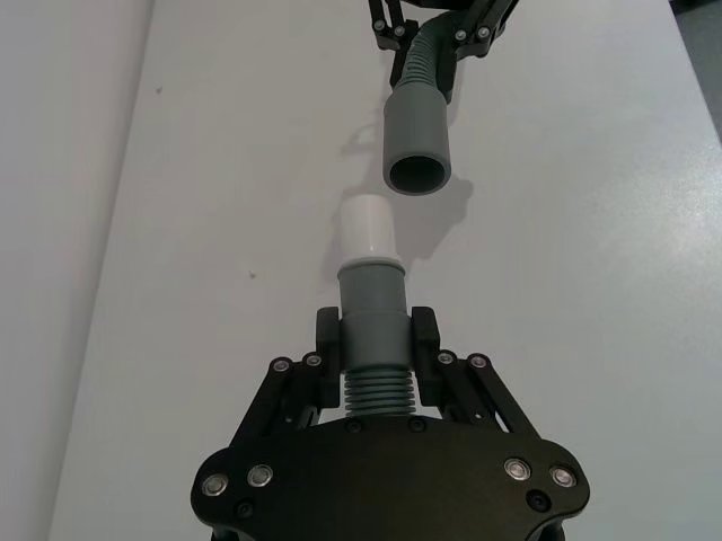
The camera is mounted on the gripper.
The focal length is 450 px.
In the comparison between the spot at pixel column 357, row 185 and the spot at pixel column 632, row 246, the closer to the camera is the spot at pixel column 632, row 246.
The camera depth at the spot at pixel column 432, row 499 is 96 mm.
Going straight from the spot at pixel column 632, row 246 to the spot at pixel column 432, row 499 covers 240 mm.
Going straight from the spot at pixel column 650, row 224 to the spot at pixel column 65, row 469 covers 462 mm.
In the real scene, the spot at pixel column 156, row 409 and the spot at pixel column 100, row 346 are separated by 88 mm, point to point.
Between the spot at pixel column 100, row 346 and the spot at pixel column 650, row 224, the one lying at greater depth is the spot at pixel column 100, row 346.
Measured from the camera, the spot at pixel column 65, row 469 is 352 mm away.
The camera sees the spot at pixel column 156, row 409 at a depth of 347 mm.
